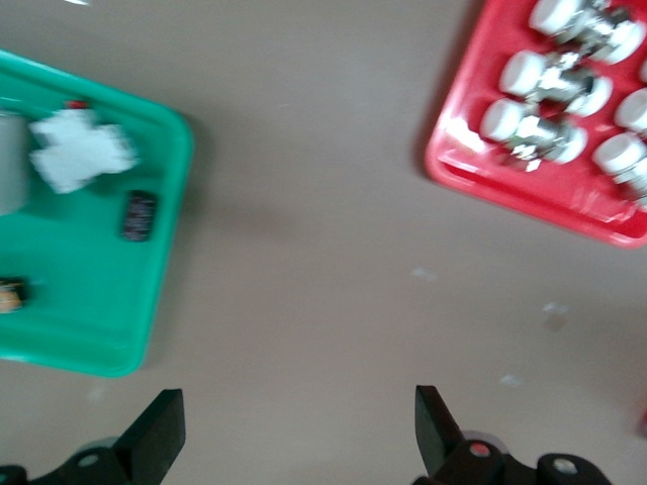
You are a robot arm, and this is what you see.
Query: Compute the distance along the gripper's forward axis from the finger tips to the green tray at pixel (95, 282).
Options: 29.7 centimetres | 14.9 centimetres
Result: 29.7 centimetres
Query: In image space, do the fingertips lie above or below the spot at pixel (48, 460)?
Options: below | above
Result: above
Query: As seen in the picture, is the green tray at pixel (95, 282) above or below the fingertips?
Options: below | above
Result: above
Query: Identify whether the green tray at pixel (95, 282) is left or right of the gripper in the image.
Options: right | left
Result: left
